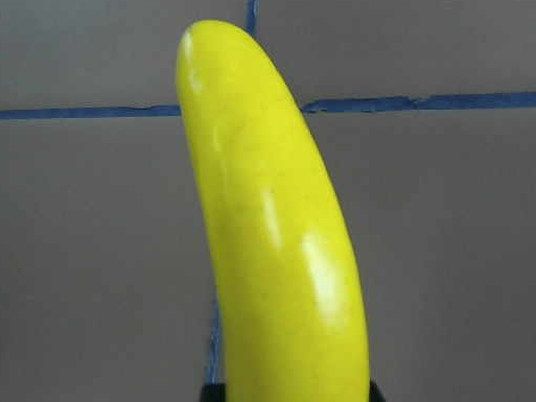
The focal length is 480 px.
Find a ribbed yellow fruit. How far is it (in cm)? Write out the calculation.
Location: (279, 242)
Endpoints: (206, 223), (337, 202)
Span in the image = sqrt((337 - 206)**2 + (223 - 202)**2) = 133 px
Actual span ~ 3.5 cm
Distance = focal length * actual span / span in the image = 480 * 3.5 / 133 = 12.6 cm
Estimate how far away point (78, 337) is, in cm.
39.4
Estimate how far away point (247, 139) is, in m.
0.13
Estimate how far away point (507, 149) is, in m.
0.29
